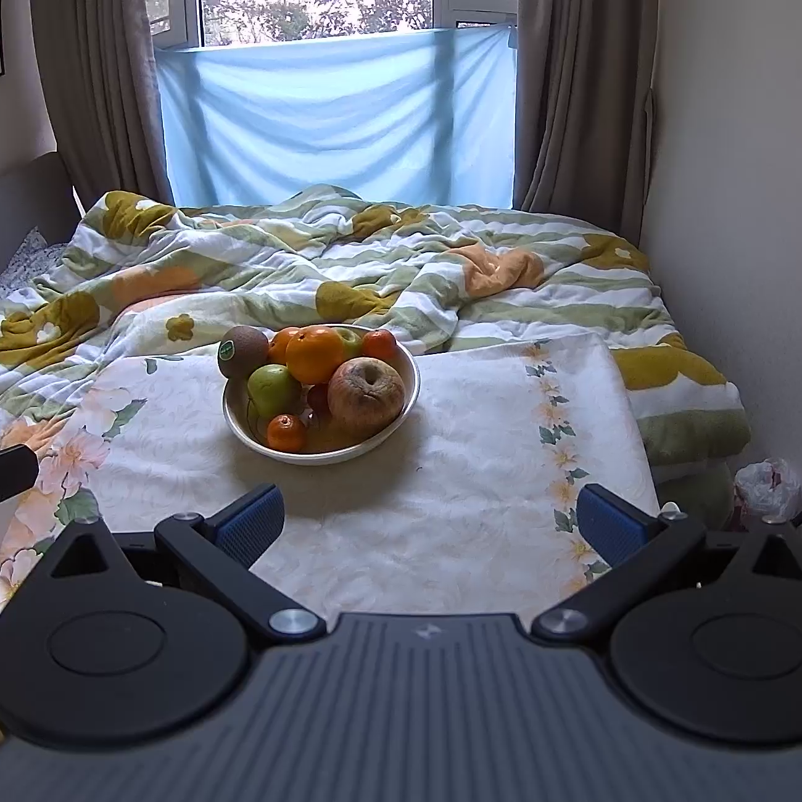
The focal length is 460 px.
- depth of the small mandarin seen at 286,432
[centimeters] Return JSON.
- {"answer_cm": 39.0}
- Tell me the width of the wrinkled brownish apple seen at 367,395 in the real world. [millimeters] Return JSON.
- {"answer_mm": 69}
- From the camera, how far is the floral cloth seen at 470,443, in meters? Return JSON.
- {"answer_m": 0.425}
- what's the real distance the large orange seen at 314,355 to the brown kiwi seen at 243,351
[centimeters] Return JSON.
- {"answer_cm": 8.0}
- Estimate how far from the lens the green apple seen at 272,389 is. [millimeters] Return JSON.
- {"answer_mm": 411}
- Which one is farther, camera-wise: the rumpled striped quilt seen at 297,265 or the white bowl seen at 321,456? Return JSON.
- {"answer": "rumpled striped quilt"}
